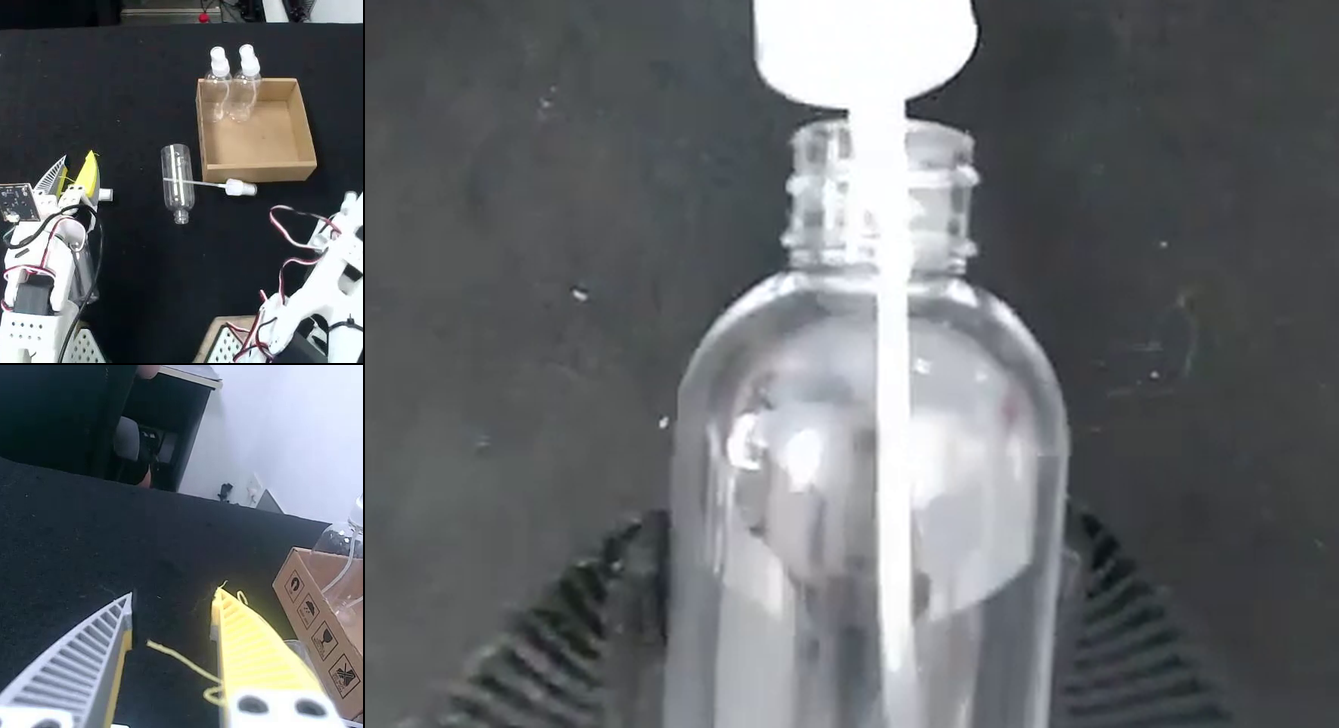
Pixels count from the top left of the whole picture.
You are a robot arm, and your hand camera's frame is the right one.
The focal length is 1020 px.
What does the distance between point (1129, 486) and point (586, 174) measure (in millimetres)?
91

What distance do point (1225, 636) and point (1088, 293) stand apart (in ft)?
0.19

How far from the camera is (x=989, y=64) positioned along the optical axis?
145 millimetres

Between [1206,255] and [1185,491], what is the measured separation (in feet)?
0.12

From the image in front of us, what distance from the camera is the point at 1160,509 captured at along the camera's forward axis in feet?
0.51

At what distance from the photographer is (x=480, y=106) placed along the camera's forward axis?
0.465 feet

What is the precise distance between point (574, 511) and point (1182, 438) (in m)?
0.09

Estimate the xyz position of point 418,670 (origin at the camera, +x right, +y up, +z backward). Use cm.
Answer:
(-6.7, -4.7, -15.4)

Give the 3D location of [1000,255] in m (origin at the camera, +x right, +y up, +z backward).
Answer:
(0.021, 0.016, -0.149)

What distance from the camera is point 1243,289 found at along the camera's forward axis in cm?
15.1

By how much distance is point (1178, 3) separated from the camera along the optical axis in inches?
5.70

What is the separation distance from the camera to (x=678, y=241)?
0.480ft

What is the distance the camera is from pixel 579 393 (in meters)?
0.15

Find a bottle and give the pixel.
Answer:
(863, 396)

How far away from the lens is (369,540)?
150 millimetres
